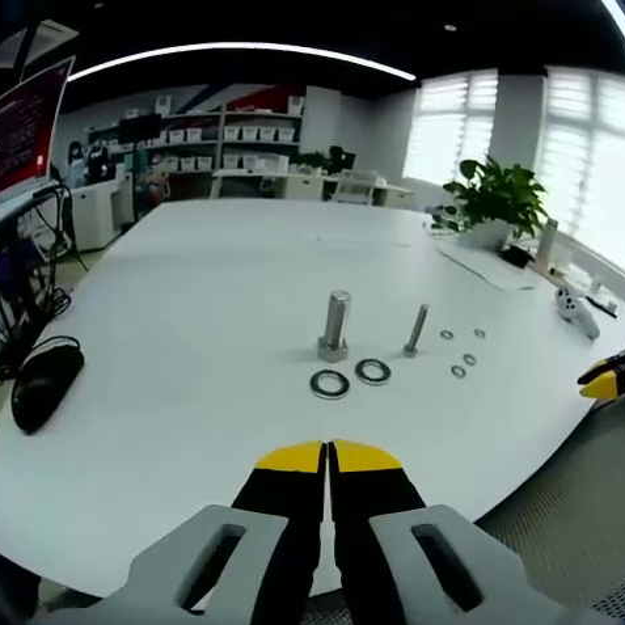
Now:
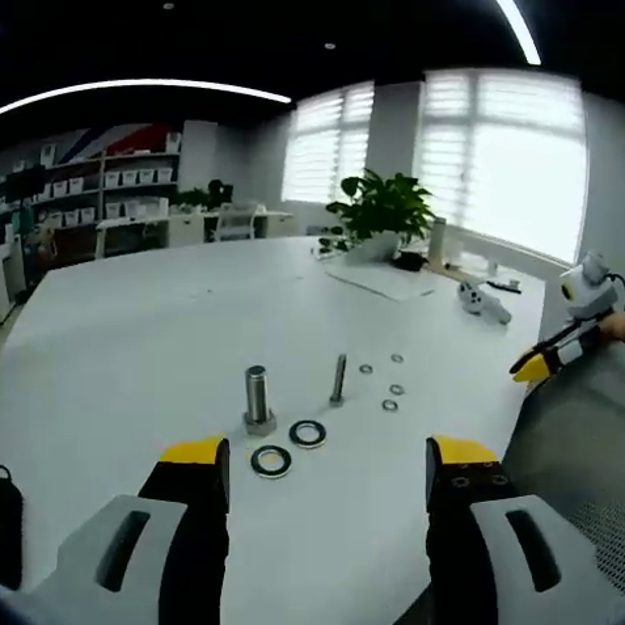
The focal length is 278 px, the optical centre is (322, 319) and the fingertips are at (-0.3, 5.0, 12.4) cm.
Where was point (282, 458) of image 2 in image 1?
[340, 384]
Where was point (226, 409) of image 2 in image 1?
[304, 333]
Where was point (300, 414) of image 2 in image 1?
[372, 353]
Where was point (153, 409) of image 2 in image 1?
[237, 322]
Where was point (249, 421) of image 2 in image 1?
[323, 344]
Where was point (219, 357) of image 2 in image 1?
[308, 295]
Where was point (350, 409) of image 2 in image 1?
[420, 363]
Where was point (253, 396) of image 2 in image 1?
[332, 318]
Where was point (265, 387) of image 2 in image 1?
[345, 313]
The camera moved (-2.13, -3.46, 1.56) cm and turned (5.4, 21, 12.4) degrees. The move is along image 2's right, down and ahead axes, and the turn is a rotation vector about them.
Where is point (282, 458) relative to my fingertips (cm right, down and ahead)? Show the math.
Match in image 1: (340, 384)
Lens distortion: too large to triangulate
Estimated depth ≈ 22.3 cm
Right of the camera ≈ -3.6 cm
Down from the camera ≈ 12.4 cm
Offset = (right, down, depth) − fingertips = (-3.6, 12.4, 22.3) − (-0.3, 5.0, 12.4) = (-3.3, 7.4, 9.9) cm
If I closed now, would that point be between the fingertips? no
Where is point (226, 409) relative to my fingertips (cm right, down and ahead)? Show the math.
Match in image 1: (304, 333)
Lens distortion: too large to triangulate
Estimated depth ≈ 26.9 cm
Right of the camera ≈ -10.2 cm
Down from the camera ≈ 9.5 cm
Offset = (right, down, depth) − fingertips = (-10.2, 9.5, 26.9) − (-0.3, 5.0, 12.4) = (-9.9, 4.5, 14.5) cm
If I closed now, would that point be between the fingertips? no
